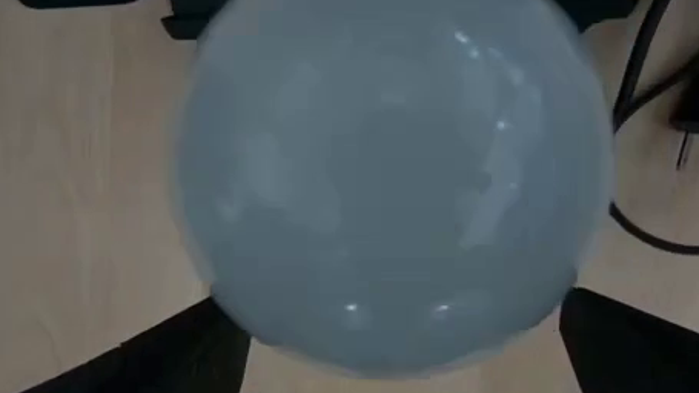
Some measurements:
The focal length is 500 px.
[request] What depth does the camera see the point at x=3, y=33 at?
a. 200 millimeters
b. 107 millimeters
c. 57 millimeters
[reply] a
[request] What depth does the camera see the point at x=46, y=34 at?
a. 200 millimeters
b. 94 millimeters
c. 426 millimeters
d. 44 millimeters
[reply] a
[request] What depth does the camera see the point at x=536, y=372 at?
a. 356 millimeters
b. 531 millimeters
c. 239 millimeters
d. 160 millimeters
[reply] c
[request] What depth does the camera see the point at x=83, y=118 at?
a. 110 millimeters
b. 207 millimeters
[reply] b
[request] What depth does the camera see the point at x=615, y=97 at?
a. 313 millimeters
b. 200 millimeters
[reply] b
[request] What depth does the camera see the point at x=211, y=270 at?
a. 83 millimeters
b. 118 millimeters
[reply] a
